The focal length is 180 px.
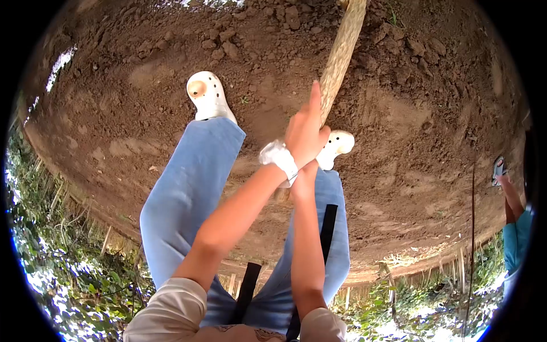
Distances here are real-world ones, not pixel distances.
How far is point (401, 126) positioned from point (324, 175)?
0.36 metres

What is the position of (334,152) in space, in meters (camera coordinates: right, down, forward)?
(0.198, -0.060, 0.529)

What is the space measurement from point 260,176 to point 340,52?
239 millimetres

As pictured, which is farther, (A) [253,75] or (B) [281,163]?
(A) [253,75]

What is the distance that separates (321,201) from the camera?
0.47 metres

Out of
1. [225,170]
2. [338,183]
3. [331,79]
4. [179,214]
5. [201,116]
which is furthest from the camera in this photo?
[338,183]

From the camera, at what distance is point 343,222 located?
1.474ft

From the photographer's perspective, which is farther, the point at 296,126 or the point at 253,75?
the point at 253,75

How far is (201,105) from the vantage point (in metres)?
0.47

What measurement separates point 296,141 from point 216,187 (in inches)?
8.98

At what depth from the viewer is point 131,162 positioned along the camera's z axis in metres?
0.90

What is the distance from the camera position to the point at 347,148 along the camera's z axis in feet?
1.70

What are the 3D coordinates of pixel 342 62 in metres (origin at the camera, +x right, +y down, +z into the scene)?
(0.115, -0.176, 0.227)

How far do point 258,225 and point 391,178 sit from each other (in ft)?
3.09

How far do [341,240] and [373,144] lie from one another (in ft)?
1.28

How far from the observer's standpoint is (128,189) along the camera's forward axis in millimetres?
1269

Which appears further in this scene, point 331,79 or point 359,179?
point 359,179

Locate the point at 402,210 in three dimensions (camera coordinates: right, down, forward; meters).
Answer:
(0.904, 0.272, 0.935)

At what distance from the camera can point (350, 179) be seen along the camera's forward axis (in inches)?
29.92

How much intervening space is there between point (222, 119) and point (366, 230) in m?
1.28

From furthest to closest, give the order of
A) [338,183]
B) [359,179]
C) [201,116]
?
[359,179]
[338,183]
[201,116]

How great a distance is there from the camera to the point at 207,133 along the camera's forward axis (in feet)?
1.35

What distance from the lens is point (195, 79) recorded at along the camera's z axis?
422 millimetres
